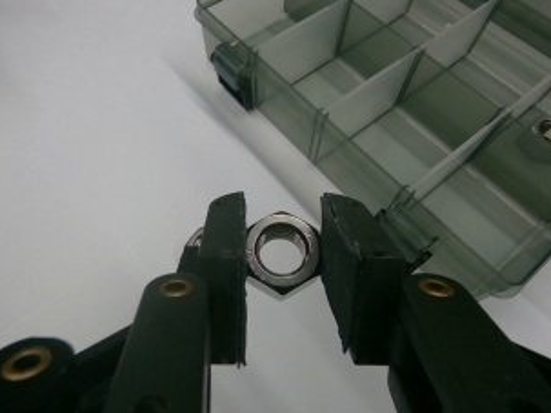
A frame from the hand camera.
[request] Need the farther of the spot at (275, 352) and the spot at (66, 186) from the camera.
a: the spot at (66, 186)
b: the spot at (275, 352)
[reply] a
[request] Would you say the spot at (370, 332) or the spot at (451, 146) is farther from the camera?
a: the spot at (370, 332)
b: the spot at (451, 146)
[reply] b
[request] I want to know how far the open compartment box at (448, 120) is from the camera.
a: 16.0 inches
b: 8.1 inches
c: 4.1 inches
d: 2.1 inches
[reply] b
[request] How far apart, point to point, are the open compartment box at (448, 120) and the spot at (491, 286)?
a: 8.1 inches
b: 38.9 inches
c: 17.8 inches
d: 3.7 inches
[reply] d
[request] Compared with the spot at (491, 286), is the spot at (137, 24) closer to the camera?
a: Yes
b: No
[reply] b
